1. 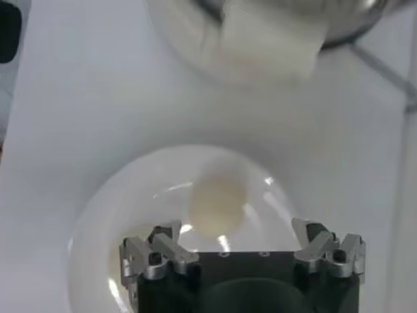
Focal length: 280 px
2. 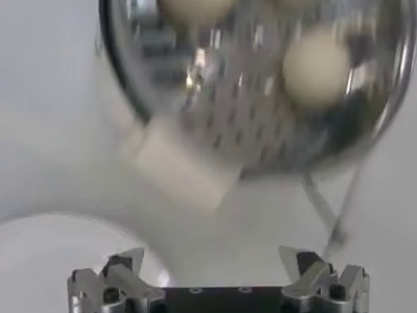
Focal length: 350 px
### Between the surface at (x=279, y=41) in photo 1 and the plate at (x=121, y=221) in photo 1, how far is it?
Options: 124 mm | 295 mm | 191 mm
295 mm

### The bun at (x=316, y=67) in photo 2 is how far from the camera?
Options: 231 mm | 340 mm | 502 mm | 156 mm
340 mm

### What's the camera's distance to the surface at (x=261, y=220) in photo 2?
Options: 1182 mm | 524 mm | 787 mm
524 mm

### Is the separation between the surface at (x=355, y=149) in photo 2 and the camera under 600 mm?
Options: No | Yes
Yes

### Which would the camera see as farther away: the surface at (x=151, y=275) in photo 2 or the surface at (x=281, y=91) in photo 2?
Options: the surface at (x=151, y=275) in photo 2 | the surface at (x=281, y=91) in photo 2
the surface at (x=151, y=275) in photo 2

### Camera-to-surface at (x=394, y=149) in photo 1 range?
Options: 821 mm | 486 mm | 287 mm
486 mm

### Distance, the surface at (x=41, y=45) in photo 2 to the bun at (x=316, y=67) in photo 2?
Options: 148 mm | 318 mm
318 mm

